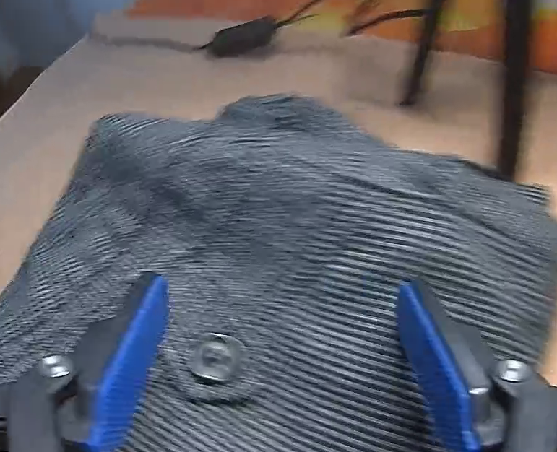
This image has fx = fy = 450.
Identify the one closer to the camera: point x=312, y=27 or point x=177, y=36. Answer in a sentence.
For point x=312, y=27 versus point x=177, y=36, closer to the camera is point x=312, y=27.
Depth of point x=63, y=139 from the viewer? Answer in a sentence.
Point x=63, y=139 has a depth from the camera of 13.5 inches.
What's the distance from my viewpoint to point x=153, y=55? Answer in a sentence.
Measured from the camera, point x=153, y=55 is 14.7 inches away.
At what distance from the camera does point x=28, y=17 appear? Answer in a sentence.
The distance from the camera to point x=28, y=17 is 36.0 inches.
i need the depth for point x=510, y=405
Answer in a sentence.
Point x=510, y=405 is at a depth of 2.6 inches.
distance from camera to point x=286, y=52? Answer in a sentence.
In camera coordinates, point x=286, y=52 has a depth of 12.0 inches.
